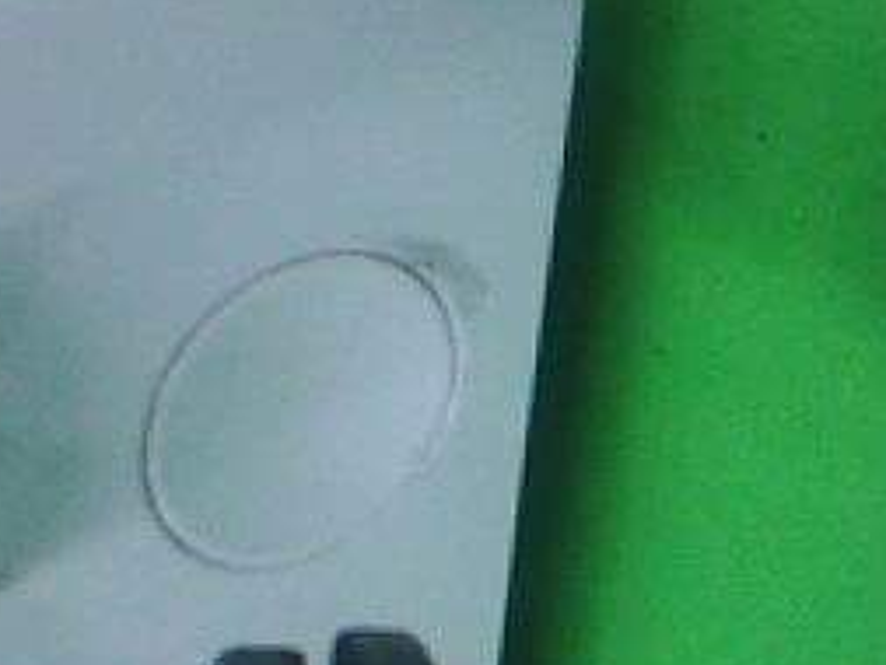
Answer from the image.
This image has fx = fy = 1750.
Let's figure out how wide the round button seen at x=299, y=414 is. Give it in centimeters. I'd say 3.4cm.
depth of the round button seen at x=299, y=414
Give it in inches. The round button seen at x=299, y=414 sits about 6.5in away.
